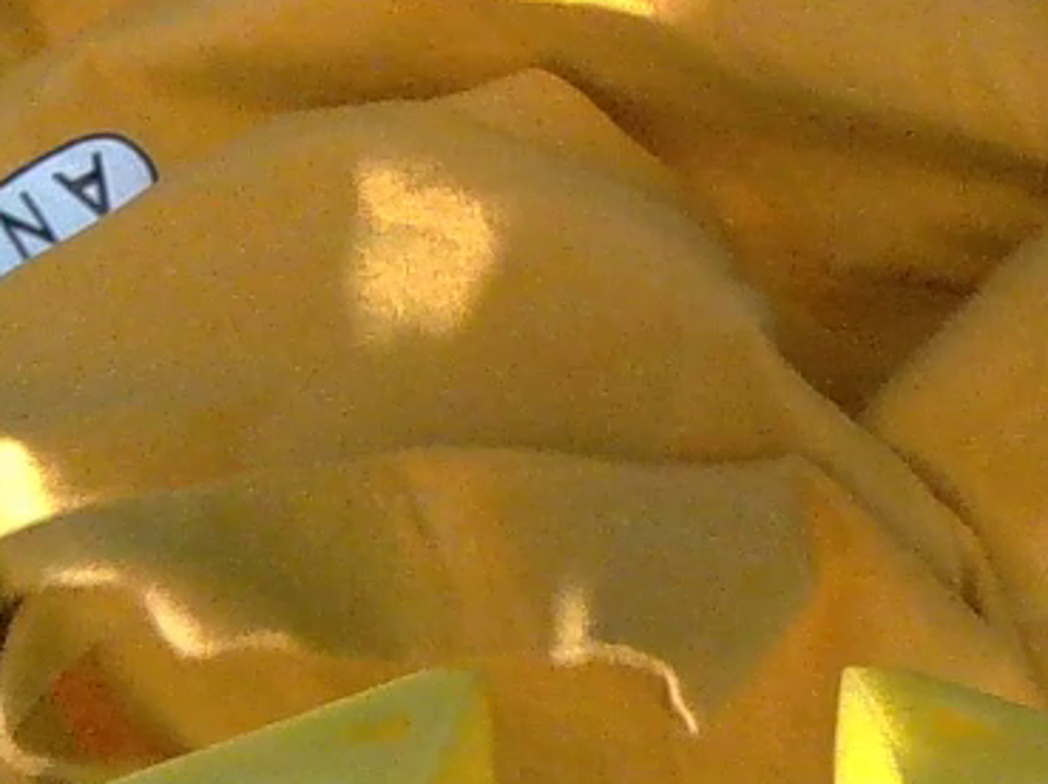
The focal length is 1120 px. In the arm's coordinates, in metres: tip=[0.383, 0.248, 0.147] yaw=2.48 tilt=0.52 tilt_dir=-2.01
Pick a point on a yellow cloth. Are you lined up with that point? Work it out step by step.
Yellow cloth: pixel (702, 271)
Spot straight below the gripper: (686, 657)
Offset right in the image ≈ -0.001 m
Offset up in the image ≈ 0.041 m
Image right, in the arm's axes = (cos(yaw), sin(yaw)) = (cos(2.48), sin(2.48)) = (-0.789, 0.614)
Image up, in the arm's axes = (-sin(yaw), cos(yaw)) = (-0.614, -0.789)
Move = offset right × image right + offset up × image up = -0.001 × (-0.789, 0.614) + 0.041 × (-0.614, -0.789) = (-0.024, -0.033) m
Target = tip + move = (0.383, 0.248) + (-0.024, -0.033) = (0.359, 0.215) m
Length of the move = √((-0.024)² + (-0.033)²) = 0.041 m
Lined up (within 0.02 m)? 0.041 ≥ 0.02, so no
